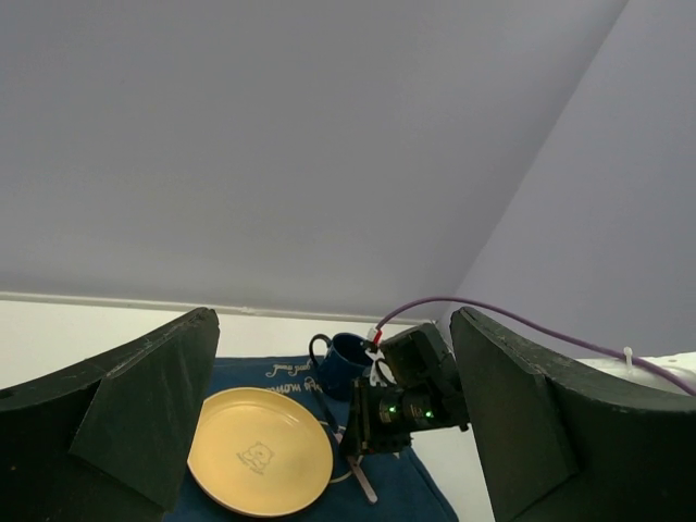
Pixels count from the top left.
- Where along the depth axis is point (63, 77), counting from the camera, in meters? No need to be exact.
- Roughly 0.54 meters.
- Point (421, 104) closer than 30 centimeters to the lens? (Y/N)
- N
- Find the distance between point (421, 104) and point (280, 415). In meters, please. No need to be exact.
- About 0.59 meters, straight-line.
